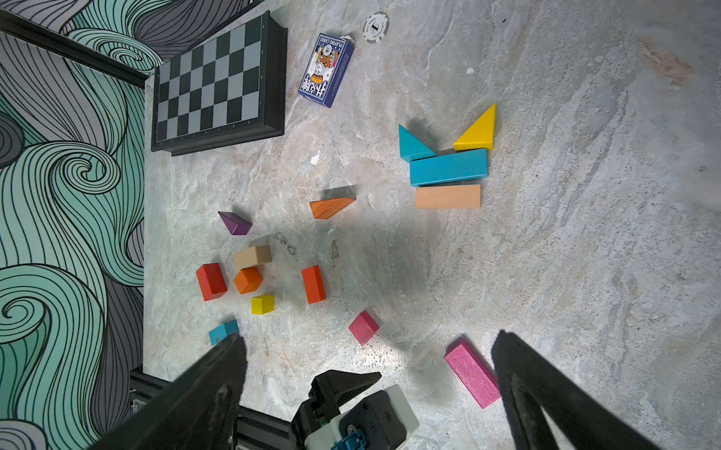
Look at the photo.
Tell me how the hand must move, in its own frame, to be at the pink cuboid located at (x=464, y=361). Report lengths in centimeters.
11 cm right, then 17 cm down, then 13 cm forward.
